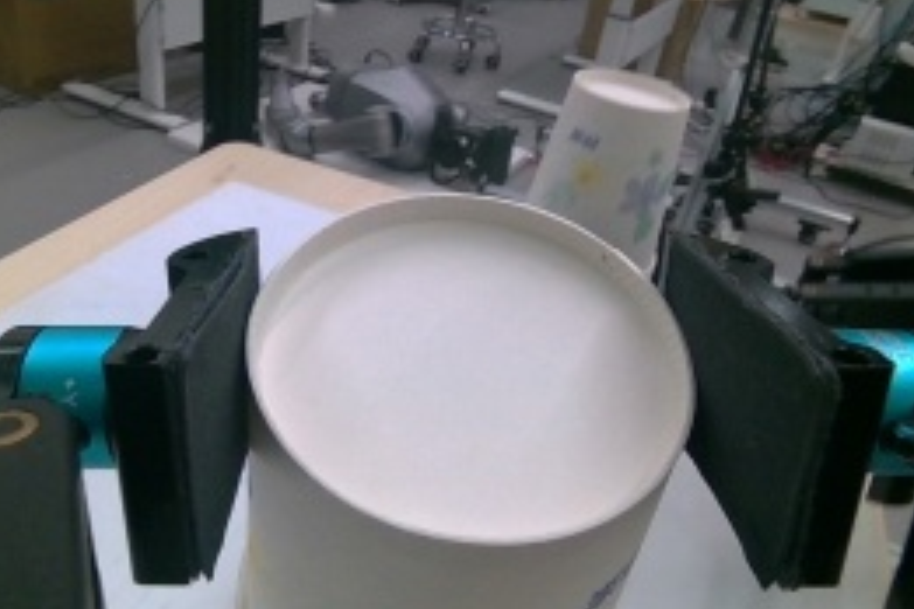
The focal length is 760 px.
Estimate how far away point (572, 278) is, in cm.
10.2
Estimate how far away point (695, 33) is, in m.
3.121
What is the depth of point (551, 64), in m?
3.317
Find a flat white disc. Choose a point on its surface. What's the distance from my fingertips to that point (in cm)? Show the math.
Where the fingertips would meet: pixel (457, 330), depth ≈ 11.4 cm
Flat white disc: pixel (467, 369), depth ≈ 9.2 cm
Ahead = object depth − fingertip depth = 9.2 − 11.4 = -2.2 cm
Right of the fingertips ≈ -0.1 cm
Down from the fingertips ≈ 0.3 cm
Distance = √(ahead² + right² + down²) = √((-2.2)² + (-0.1)² + 0.3²) = 2.2 cm
